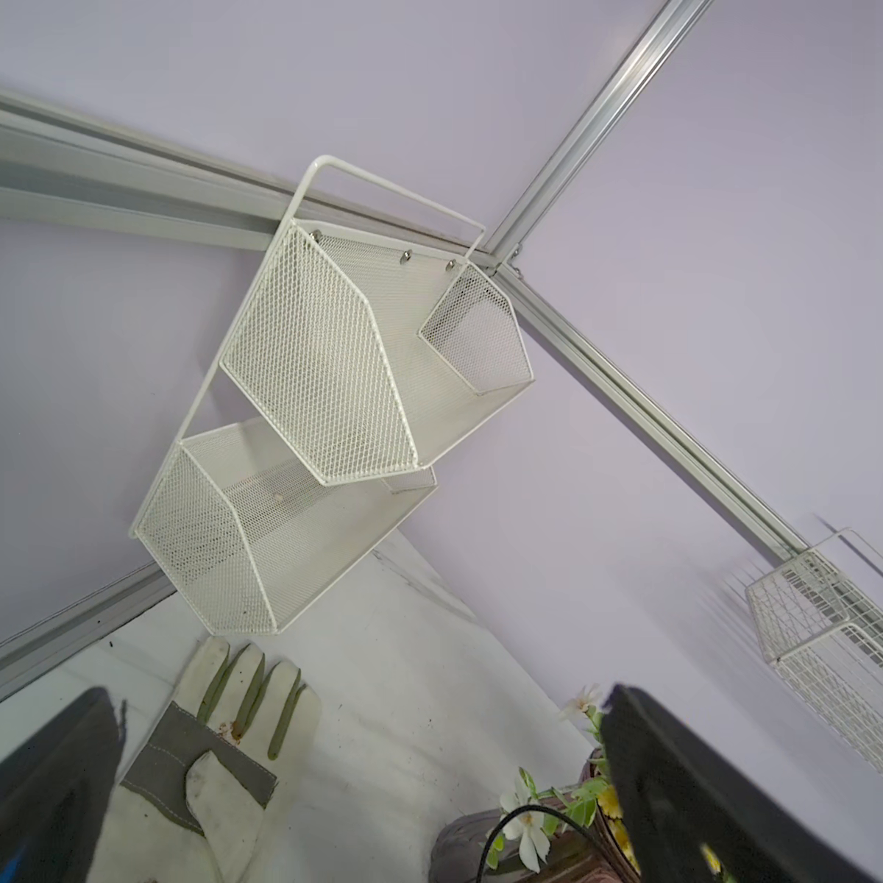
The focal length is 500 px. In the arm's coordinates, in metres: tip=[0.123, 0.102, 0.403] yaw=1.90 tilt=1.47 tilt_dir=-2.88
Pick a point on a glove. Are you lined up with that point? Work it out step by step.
Glove: at (201, 798)
Going straight down, the gripper lands: below the image
Gap right in the image ≈ 0.089 m
Gap up in the image ≈ 0.137 m
Image right, in the arm's axes = (cos(yaw), sin(yaw)) = (cos(1.90), sin(1.90)) = (-0.323, 0.946)
Image up, in the arm's axes = (-sin(yaw), cos(yaw)) = (-0.946, -0.323)
Move = gap right * image right + gap up * image up = 0.089 * (-0.323, 0.946) + 0.137 * (-0.946, -0.323) = (-0.158, 0.040) m
Goal = tip + move = (0.123, 0.102) + (-0.158, 0.040) = (-0.035, 0.142) m
Length of the move = sqrt((-0.158)^2 + 0.040^2) = 0.163 m
Lined up (within 0.02 m)? 0.163 >= 0.02, so no
